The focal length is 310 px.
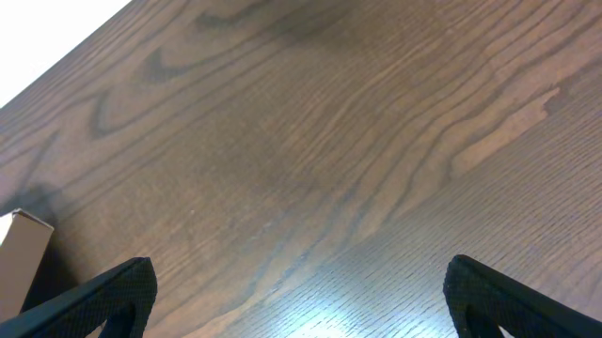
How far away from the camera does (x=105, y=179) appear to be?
0.333 metres

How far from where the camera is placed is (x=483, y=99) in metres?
0.284

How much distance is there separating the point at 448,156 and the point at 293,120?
15.2 cm

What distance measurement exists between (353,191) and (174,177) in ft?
0.613

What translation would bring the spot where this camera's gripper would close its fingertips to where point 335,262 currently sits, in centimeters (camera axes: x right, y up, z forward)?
(3.7, -5.8, 20.5)

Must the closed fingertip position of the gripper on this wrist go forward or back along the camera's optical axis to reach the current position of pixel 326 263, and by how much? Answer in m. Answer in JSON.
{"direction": "forward", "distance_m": 0.206}

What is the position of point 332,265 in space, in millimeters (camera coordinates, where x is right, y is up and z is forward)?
(34, -96, 300)

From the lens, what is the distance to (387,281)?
11.53 inches

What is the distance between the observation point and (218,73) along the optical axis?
0.318m

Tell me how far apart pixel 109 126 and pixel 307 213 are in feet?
0.778

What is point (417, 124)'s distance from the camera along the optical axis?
29.1 cm

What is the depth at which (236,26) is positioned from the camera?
12.44 inches

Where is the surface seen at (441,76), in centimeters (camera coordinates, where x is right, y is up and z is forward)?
(13.7, 8.7, 28.9)

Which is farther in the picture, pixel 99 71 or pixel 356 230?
pixel 99 71

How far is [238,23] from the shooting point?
316mm

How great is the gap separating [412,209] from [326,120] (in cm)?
11.9

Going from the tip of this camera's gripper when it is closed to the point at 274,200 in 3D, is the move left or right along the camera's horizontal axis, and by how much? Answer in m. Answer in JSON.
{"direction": "left", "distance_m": 0.024}

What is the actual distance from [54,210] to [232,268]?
21.7cm

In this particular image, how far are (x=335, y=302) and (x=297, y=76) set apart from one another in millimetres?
228

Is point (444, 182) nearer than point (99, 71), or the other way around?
point (444, 182)

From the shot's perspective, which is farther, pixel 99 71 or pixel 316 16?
pixel 99 71

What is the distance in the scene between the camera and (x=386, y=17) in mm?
297

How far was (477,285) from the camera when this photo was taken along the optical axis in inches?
3.09

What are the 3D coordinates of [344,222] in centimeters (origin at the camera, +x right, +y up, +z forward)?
(4.5, -5.4, 29.9)

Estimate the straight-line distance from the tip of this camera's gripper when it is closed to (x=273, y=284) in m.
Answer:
0.229
